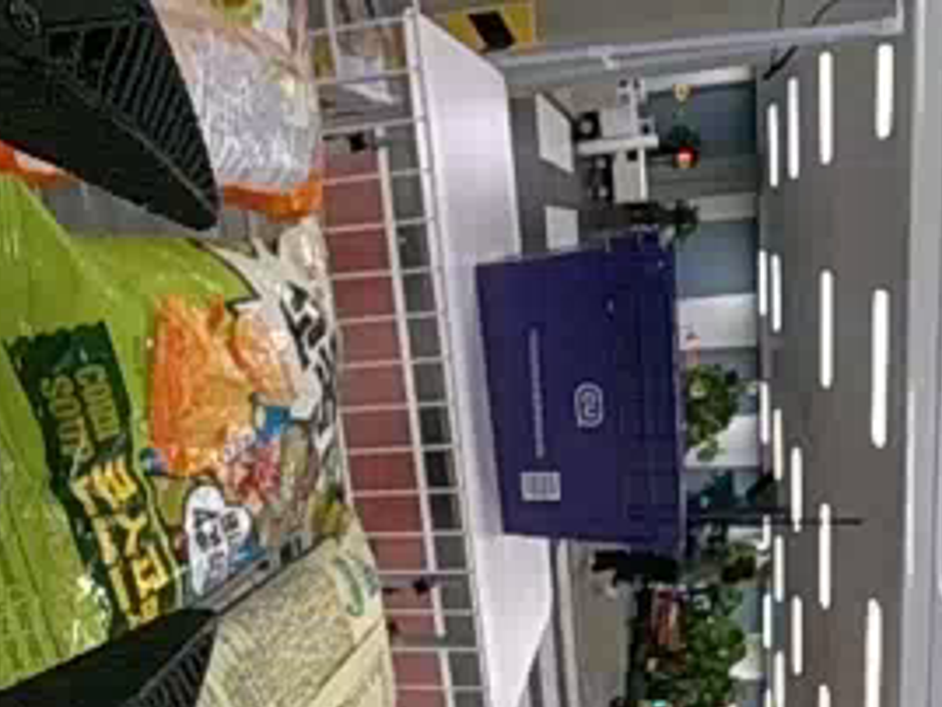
Looking through the camera, the purple crate is about 126 centimeters away.
Width-wise, the purple crate comes in at 32 centimeters.
Physically, the purple crate is about 50 centimeters in length.
